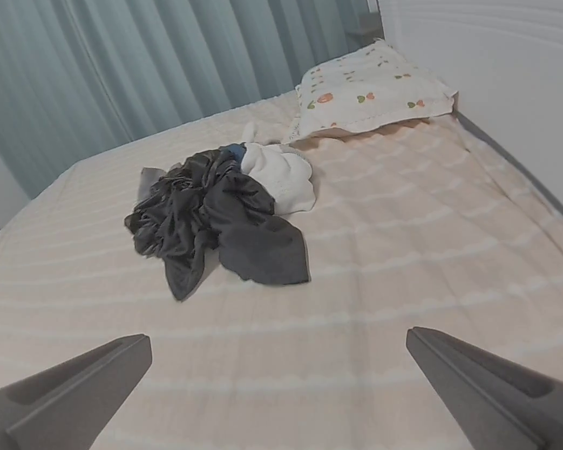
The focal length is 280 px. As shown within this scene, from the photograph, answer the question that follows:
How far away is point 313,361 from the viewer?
1.018 ft

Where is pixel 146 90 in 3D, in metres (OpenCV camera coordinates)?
(-0.873, -0.857, 1.562)

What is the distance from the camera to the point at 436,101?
602 millimetres

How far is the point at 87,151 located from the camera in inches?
73.83

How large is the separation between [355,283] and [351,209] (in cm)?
15.5

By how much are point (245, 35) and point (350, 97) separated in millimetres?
1039

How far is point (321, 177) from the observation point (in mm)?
587

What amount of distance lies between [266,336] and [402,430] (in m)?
0.193

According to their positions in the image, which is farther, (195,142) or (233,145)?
(195,142)

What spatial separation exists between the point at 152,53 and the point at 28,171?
185.0cm

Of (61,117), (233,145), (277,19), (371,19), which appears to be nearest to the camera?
(233,145)

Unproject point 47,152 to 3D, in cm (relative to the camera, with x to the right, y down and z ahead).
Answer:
(-200.9, -58.2, 189.3)

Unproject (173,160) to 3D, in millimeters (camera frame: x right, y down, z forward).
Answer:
(-398, -233, 969)

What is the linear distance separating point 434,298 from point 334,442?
0.200m

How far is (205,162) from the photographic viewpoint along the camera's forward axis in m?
0.554

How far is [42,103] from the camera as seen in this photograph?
1606mm

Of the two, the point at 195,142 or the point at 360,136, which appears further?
the point at 195,142

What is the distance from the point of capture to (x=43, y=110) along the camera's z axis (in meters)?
1.639

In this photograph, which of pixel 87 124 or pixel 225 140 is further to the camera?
pixel 87 124

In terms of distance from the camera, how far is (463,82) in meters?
0.511

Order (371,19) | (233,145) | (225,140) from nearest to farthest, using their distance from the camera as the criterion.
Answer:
(233,145) < (225,140) < (371,19)

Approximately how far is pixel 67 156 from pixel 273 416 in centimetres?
253.4

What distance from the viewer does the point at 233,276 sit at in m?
0.454
